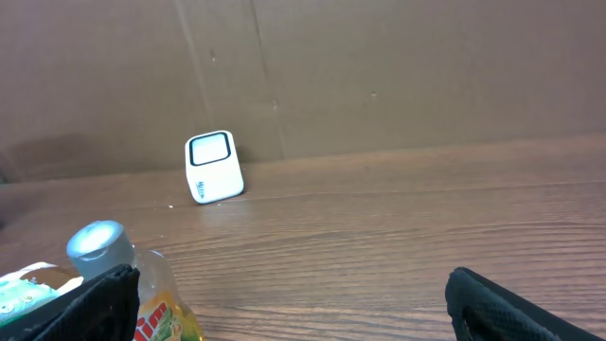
### Left or right: where is the bottle near <101, 249> relative to the jaws?
left

### how far in front of the tool tip is the bottle near <101, 249>, along the approach
(in centimetres)
7.0 cm

